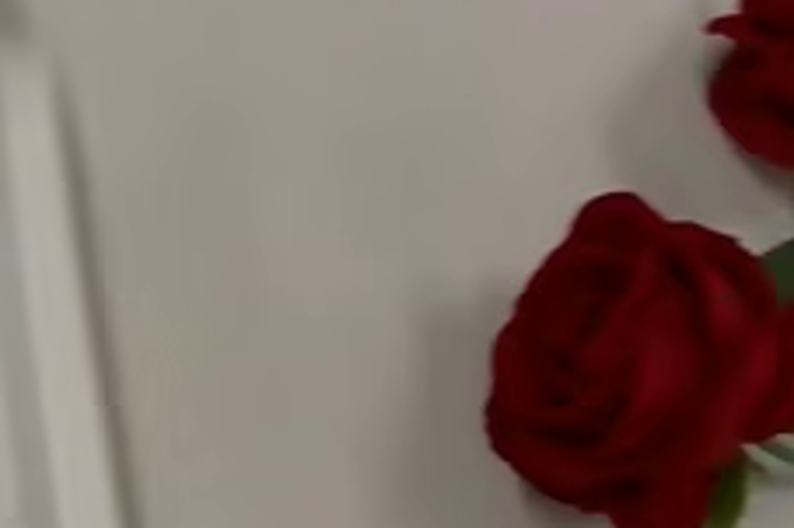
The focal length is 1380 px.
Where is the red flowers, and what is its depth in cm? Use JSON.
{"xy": [645, 365], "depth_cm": 32.0}
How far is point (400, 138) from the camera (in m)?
0.400
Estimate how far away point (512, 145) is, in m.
0.409
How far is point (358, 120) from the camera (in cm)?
39.8
